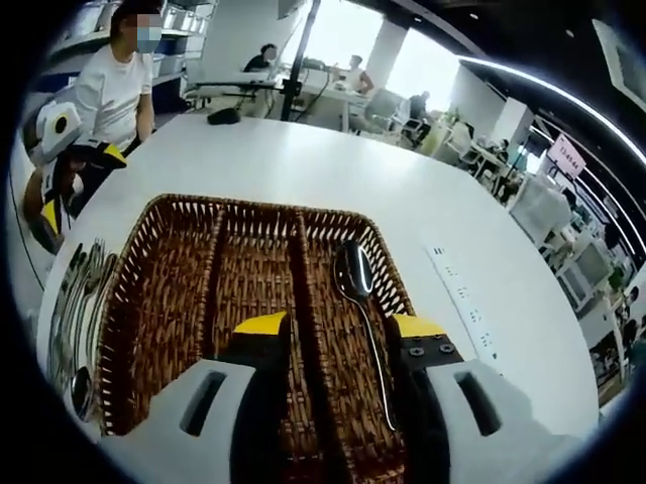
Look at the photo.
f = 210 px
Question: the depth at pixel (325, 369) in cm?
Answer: 12

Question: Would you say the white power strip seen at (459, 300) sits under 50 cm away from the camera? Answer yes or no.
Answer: yes

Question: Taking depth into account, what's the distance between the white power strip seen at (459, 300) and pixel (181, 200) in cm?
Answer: 37

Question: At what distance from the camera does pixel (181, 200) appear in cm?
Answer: 18

